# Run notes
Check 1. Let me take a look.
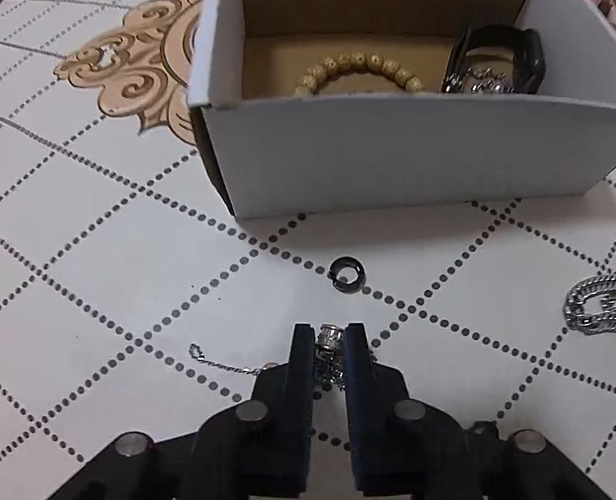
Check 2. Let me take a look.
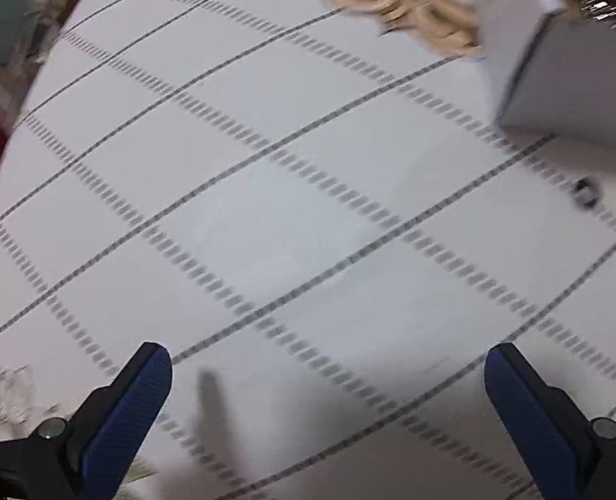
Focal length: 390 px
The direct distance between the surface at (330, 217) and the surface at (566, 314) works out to 10.2 centimetres.
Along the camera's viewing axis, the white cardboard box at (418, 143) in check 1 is 11.8 centimetres out.
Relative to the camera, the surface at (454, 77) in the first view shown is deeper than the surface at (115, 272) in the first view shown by 2.3 centimetres.
